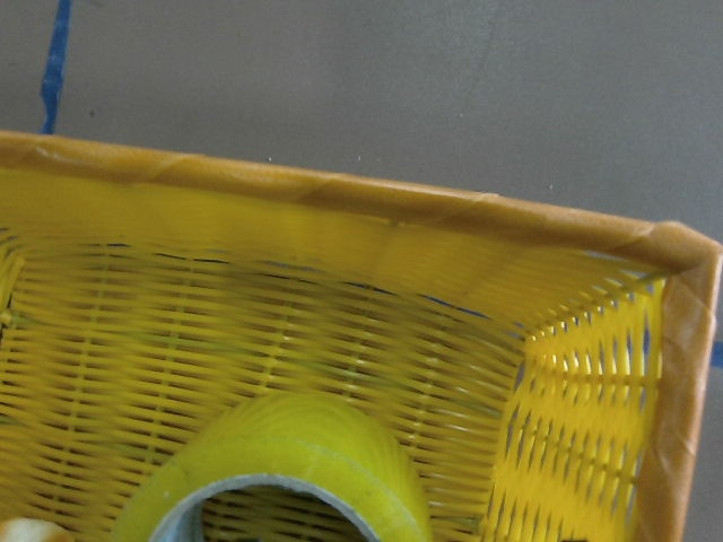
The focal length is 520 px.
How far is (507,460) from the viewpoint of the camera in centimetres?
20.1

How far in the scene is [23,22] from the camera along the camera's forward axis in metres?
0.236

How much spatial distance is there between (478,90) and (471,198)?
0.295 feet

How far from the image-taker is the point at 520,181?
0.218 meters

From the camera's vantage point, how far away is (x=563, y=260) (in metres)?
0.161

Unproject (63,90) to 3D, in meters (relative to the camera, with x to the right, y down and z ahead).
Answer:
(-0.134, -0.080, 0.233)

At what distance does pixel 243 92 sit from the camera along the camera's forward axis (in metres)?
0.228

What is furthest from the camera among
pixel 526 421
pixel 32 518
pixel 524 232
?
pixel 32 518

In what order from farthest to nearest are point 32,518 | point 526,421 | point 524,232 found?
point 32,518
point 526,421
point 524,232

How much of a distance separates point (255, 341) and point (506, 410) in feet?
0.339

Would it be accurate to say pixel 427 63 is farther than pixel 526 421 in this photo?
Yes

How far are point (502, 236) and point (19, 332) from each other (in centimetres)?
20.4

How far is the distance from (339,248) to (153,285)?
0.085 m

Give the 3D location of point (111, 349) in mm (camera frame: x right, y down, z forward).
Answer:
(-105, 34, 218)

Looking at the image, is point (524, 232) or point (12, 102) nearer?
point (524, 232)

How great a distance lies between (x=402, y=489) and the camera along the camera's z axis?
6.69 inches

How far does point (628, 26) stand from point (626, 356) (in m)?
0.142

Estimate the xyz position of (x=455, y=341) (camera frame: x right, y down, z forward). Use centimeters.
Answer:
(3.7, 2.9, 20.7)

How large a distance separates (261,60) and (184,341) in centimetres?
12.5

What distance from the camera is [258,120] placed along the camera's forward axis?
0.227 meters

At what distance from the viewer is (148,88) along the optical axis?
0.757ft

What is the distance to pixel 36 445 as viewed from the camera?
0.219 metres

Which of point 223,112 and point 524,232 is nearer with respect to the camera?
point 524,232
